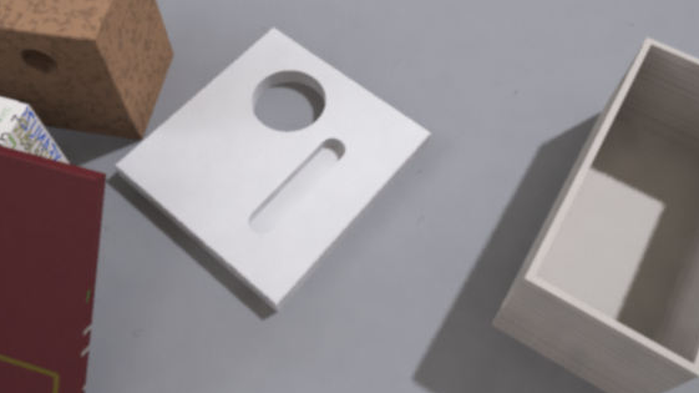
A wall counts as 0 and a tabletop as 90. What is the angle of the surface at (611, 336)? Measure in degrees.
0
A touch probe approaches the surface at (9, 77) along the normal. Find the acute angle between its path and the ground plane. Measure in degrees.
0
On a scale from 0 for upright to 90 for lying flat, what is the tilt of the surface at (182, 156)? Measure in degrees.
90
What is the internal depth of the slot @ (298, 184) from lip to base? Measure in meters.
0.005
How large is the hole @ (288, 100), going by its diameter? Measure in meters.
0.030
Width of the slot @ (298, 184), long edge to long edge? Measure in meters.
0.010
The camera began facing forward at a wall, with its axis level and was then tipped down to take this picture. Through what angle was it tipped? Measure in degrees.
64
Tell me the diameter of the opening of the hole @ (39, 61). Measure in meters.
0.013
